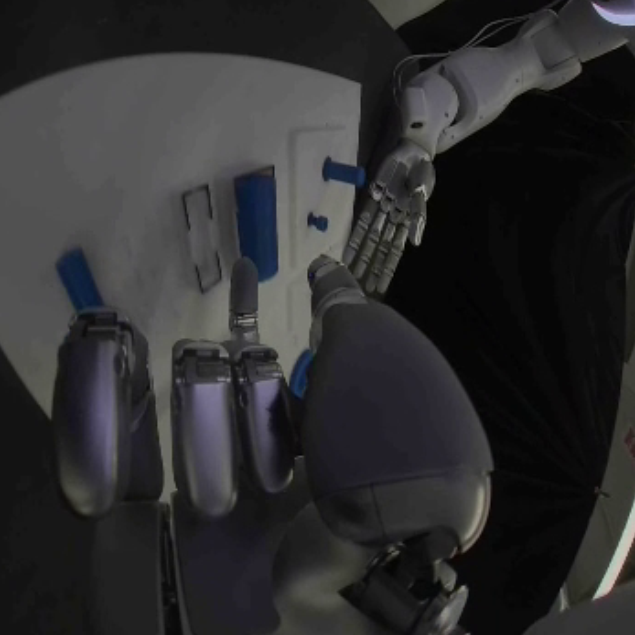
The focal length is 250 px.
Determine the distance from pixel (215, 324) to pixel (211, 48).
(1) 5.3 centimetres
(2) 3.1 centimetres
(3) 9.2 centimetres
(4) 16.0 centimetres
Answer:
(4) 16.0 centimetres
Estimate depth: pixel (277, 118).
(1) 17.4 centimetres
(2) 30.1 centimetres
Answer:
(1) 17.4 centimetres
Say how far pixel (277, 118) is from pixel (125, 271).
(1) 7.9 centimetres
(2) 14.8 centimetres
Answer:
(2) 14.8 centimetres
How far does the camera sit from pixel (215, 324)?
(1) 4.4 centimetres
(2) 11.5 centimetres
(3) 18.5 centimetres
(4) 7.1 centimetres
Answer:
(3) 18.5 centimetres
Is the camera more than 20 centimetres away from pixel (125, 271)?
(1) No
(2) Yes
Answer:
(1) No
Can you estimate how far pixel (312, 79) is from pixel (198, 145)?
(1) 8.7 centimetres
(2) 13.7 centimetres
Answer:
(2) 13.7 centimetres
